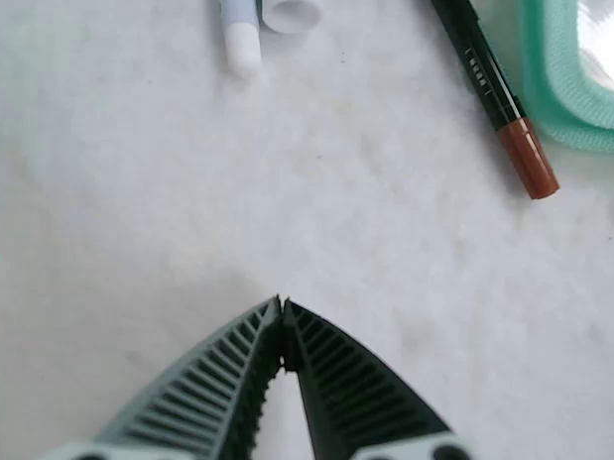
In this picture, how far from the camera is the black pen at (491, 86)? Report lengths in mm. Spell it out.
one hundred thirty-eight millimetres
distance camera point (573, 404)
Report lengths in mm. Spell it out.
one hundred thirty-three millimetres
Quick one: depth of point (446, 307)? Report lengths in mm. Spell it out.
one hundred thirty-seven millimetres
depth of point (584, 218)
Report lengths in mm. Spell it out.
one hundred forty-two millimetres
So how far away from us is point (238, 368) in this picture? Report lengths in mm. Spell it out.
ninety-five millimetres
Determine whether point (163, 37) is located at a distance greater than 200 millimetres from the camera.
no
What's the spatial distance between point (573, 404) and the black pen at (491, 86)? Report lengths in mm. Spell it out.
ninety-nine millimetres
